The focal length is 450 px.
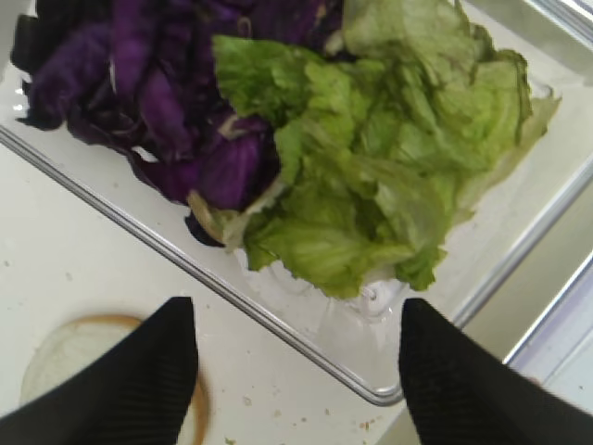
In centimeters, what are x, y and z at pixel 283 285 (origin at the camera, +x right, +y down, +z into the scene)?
(-0.7, 3.6, 21.1)

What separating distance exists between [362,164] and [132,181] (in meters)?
0.113

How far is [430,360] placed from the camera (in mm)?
95

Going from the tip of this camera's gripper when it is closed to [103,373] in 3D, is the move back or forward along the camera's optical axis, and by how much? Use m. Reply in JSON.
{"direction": "back", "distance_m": 0.038}

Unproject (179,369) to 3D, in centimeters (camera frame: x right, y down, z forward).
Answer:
(-2.7, 3.7, 10.4)

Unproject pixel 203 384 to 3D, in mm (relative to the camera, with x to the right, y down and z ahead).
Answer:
(-47, 87, 225)

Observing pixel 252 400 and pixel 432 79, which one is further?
pixel 252 400

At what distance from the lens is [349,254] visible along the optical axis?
0.546 ft

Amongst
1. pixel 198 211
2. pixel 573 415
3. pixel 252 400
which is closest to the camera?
pixel 573 415

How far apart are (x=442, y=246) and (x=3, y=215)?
0.205 m

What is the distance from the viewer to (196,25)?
16.4cm

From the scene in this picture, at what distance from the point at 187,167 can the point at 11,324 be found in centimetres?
12.9

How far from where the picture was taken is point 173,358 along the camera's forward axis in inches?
3.96

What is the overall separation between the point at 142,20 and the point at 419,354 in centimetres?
14.1

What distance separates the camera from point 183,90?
0.177 metres

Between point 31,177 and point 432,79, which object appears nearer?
point 432,79

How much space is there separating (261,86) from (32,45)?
84mm

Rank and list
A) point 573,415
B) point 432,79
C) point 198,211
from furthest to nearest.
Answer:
1. point 198,211
2. point 432,79
3. point 573,415

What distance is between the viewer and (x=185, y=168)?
190 mm

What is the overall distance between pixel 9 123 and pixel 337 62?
151 mm

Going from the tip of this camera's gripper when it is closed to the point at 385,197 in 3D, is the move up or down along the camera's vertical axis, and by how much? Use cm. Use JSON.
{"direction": "up", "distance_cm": 3.7}

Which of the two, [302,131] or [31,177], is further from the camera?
[31,177]

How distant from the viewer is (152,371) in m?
0.089

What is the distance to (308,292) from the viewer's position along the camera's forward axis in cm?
21.0

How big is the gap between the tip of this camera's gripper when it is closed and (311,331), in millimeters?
98

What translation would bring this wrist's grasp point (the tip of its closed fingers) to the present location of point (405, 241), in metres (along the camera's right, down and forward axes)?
(0.038, -0.021, 0.043)

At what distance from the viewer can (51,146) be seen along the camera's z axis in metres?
0.207
